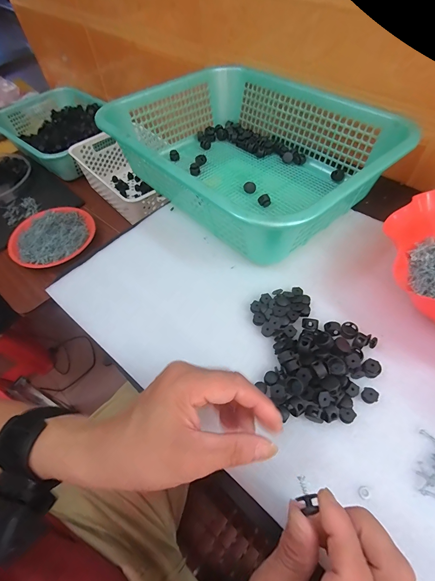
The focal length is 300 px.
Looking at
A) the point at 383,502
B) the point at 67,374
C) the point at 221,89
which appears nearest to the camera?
the point at 383,502

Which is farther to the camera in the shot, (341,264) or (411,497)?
(341,264)

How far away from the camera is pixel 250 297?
0.36m

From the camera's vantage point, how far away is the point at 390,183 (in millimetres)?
482

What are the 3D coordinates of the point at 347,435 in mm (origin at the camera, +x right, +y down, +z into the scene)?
(118, 132, 274)

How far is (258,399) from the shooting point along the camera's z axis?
212mm

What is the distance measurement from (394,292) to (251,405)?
0.24 metres

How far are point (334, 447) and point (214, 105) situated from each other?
591mm

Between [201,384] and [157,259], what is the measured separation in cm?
23.9

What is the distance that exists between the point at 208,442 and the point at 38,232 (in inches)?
27.16

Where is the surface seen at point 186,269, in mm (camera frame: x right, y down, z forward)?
(-40, -27, 398)

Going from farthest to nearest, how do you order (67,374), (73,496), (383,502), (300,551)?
(67,374) > (73,496) > (383,502) > (300,551)

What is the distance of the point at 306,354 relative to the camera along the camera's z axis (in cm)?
29.9

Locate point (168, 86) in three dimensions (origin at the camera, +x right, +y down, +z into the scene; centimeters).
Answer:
(-8.3, -34.7, 51.5)

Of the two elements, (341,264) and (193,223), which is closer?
(341,264)

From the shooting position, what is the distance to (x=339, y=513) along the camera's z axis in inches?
6.99

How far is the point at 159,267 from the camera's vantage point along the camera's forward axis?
15.87 inches

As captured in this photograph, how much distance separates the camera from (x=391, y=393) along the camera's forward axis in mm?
292

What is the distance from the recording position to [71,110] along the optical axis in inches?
41.28

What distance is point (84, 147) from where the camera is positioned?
802mm

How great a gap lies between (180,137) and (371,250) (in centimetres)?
39.9

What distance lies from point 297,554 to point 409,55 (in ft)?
1.78

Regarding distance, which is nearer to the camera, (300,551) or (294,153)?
(300,551)
